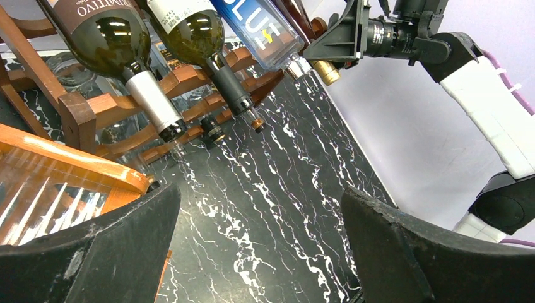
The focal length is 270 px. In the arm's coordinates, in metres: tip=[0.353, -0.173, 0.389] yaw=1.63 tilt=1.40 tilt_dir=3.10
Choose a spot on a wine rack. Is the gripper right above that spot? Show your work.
Wine rack: at (88, 115)
Going straight down, the gripper lands at: (141, 260)
Gap right in the picture ≈ -0.100 m
Gap up in the picture ≈ 0.080 m
Picture right, in the arm's axes = (cos(yaw), sin(yaw)) = (cos(1.63), sin(1.63)) = (-0.059, 0.998)
Picture up, in the arm's axes = (-sin(yaw), cos(yaw)) = (-0.998, -0.059)
Move = gap right * picture right + gap up * picture up = -0.100 * (-0.059, 0.998) + 0.080 * (-0.998, -0.059) = (-0.074, -0.105) m
New position = tip + move = (0.353, -0.173) + (-0.074, -0.105) = (0.279, -0.278) m
Length of the move = sqrt((-0.074)^2 + (-0.105)^2) = 0.128 m
Lined up (within 0.02 m)? 0.128 >= 0.02, so no
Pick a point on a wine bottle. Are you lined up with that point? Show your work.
Wine bottle: at (101, 28)
Going straight down, the gripper lands at: (141, 260)
Gap right in the picture ≈ -0.111 m
Gap up in the picture ≈ 0.156 m
Picture right, in the arm's axes = (cos(yaw), sin(yaw)) = (cos(1.63), sin(1.63)) = (-0.059, 0.998)
Picture up, in the arm's axes = (-sin(yaw), cos(yaw)) = (-0.998, -0.059)
Move = gap right * picture right + gap up * picture up = -0.111 * (-0.059, 0.998) + 0.156 * (-0.998, -0.059) = (-0.149, -0.120) m
New position = tip + move = (0.353, -0.173) + (-0.149, -0.120) = (0.204, -0.293) m
Length of the move = sqrt((-0.149)^2 + (-0.120)^2) = 0.191 m
Lined up (within 0.02 m)? 0.191 >= 0.02, so no
